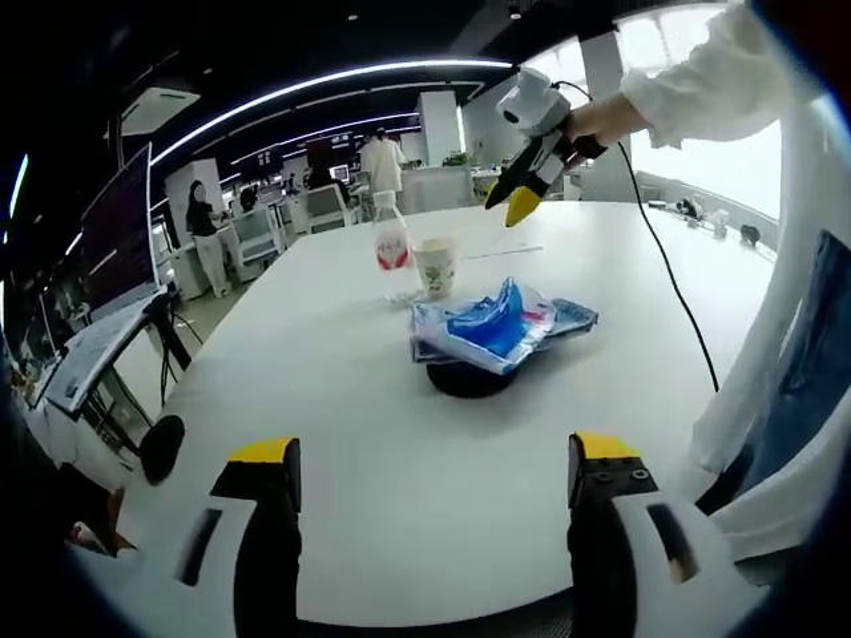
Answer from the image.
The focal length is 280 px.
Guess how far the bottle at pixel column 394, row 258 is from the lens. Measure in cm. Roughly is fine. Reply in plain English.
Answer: Along the camera's viewing axis, the bottle at pixel column 394, row 258 is 40 cm out.
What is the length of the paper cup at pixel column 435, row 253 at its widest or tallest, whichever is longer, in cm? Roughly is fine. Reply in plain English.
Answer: The estimated length of the paper cup at pixel column 435, row 253 is 10 cm.
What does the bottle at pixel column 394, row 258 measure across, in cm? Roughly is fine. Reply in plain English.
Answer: The bottle at pixel column 394, row 258 has a width of 5 cm.
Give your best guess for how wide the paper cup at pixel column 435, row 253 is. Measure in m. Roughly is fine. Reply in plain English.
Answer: Width-wise, the paper cup at pixel column 435, row 253 comes in at 0.06 m.
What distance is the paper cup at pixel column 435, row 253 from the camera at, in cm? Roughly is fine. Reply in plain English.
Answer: In camera coordinates, the paper cup at pixel column 435, row 253 has a depth of 41 cm.
